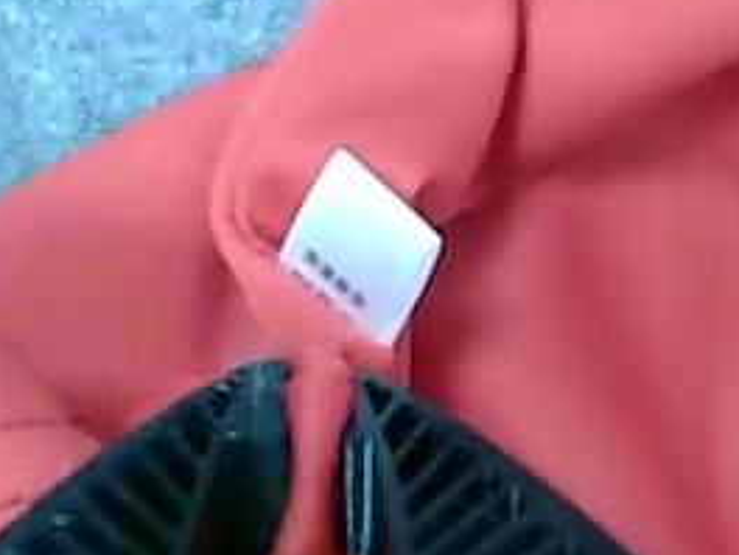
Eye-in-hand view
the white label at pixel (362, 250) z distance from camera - 136 millimetres
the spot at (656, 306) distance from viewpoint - 147 millimetres
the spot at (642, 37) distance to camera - 137 millimetres
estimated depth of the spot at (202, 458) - 116 millimetres
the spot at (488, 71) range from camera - 135 millimetres
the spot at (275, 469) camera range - 127 millimetres
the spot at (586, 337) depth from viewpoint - 146 millimetres
